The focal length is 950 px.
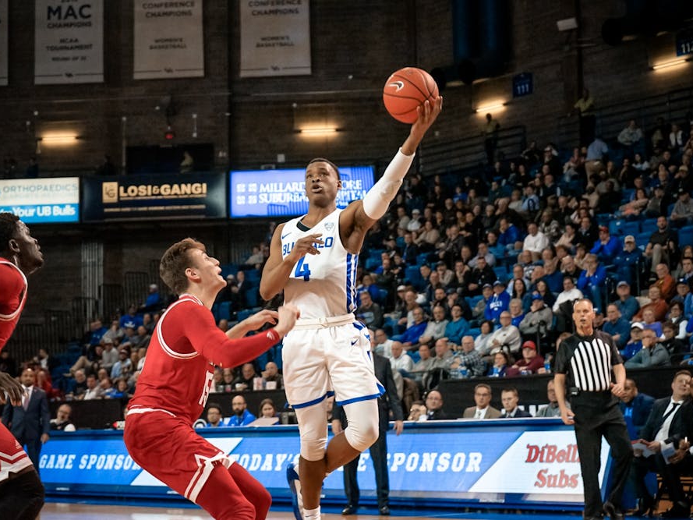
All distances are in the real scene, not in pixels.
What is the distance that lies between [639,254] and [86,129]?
18.6m

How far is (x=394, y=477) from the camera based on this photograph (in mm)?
11053

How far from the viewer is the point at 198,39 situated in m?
27.8

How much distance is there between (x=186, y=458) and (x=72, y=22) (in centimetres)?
2591

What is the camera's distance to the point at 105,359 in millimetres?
21458

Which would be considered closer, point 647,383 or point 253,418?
point 647,383

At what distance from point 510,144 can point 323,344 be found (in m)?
19.9

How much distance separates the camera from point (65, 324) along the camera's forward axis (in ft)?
91.5

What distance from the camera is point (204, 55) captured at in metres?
28.0

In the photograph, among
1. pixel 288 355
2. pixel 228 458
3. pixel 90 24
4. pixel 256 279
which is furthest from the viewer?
pixel 90 24

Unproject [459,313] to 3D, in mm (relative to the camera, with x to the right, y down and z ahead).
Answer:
(1876, 893, 15814)

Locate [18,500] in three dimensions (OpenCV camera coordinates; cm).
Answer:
(-148, 109, 431)

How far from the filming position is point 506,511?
10088 mm

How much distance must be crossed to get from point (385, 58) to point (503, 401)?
18489 millimetres

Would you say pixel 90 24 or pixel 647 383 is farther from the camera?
pixel 90 24

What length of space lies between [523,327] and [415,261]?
587 centimetres

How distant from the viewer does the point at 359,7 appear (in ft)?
92.3

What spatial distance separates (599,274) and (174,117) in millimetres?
16707

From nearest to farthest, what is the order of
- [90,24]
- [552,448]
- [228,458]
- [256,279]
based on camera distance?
[228,458] < [552,448] < [256,279] < [90,24]

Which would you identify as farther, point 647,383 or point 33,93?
point 33,93

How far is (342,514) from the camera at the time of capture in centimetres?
1025

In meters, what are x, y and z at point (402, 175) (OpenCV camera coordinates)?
(0.34, -0.51, 5.80)

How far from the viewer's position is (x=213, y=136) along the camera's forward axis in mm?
28140
